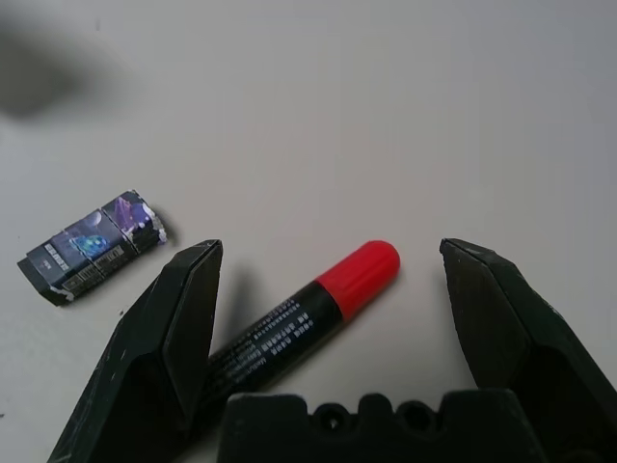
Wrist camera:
Measure the width of the red cap from the image.
Answer:
The span of the red cap from edge to edge is 0.7 in.
What's the spatial distance between the red cap near column 364, row 272 and the marker near column 273, row 344?
Answer:
The straight-line distance between the red cap near column 364, row 272 and the marker near column 273, row 344 is 1.6 in.
How far away from the viewer does the red cap sit?
Answer:
From the lens, the red cap is about 5.2 in away.
